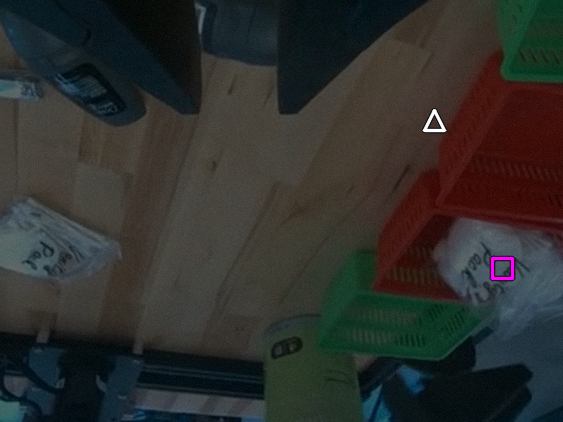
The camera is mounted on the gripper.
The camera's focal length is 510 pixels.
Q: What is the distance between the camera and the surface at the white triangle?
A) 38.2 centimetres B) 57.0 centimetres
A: A
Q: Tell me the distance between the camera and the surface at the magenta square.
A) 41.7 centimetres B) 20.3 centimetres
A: A
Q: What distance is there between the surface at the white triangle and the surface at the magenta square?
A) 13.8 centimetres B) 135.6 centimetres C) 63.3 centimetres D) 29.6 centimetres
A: A
